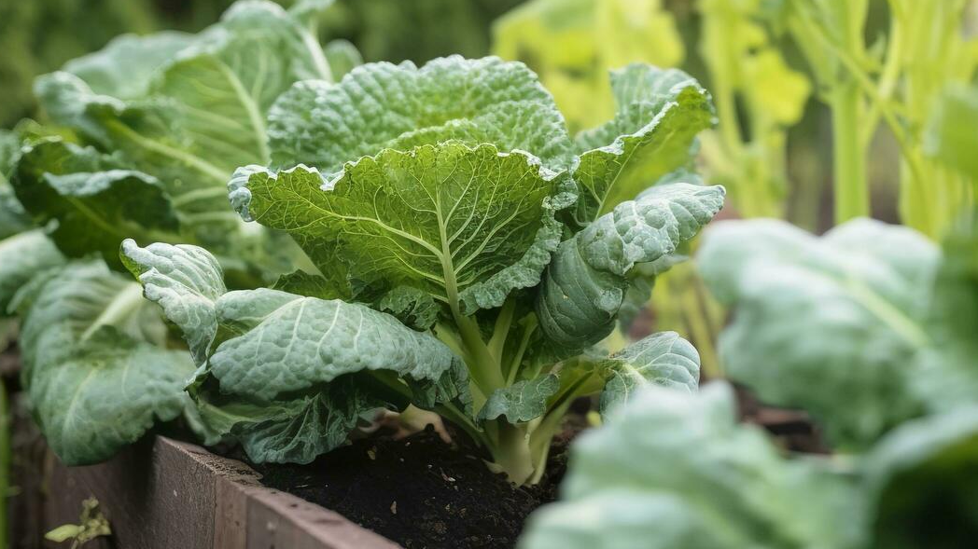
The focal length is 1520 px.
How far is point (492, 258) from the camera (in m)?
1.01
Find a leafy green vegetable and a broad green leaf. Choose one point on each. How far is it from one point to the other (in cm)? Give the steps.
Leafy green vegetable: at (444, 259), depth: about 99.0 cm
Broad green leaf: at (277, 330), depth: about 90.7 cm
Offset in the image plane: about 9.8 cm
Depth offset = 99.0 - 90.7 = 8.3 cm
Straight-line distance = sqrt(offset in the image plane^2 + depth offset^2) = sqrt(9.8^2 + 8.3^2) = 12.8 cm
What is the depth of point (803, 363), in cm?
66.2
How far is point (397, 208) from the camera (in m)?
0.94
